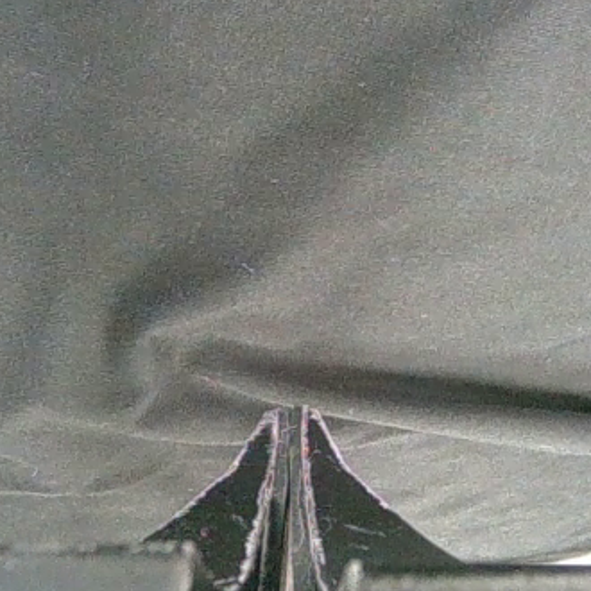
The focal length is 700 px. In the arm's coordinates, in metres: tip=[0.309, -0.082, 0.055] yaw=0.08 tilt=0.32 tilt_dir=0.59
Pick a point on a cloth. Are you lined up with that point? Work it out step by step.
Cloth: pixel (90, 185)
Spot straight below the gripper: (240, 296)
Offset right in the picture: about -0.030 m
Offset up in the picture: about 0.039 m
Picture right, in the arm's axes = (cos(yaw), sin(yaw)) = (cos(0.08), sin(0.08)) = (0.997, 0.080)
Picture up, in the arm's axes = (-sin(yaw), cos(yaw)) = (-0.080, 0.997)
Move = offset right * picture right + offset up * picture up = -0.030 * (0.997, 0.080) + 0.039 * (-0.080, 0.997) = (-0.033, 0.036) m
New position = tip + move = (0.309, -0.082) + (-0.033, 0.036) = (0.276, -0.046) m
Distance to move = sqrt((-0.033)^2 + 0.036^2) = 0.049 m
Lined up (within 0.02 m)? 0.049 >= 0.02, so no
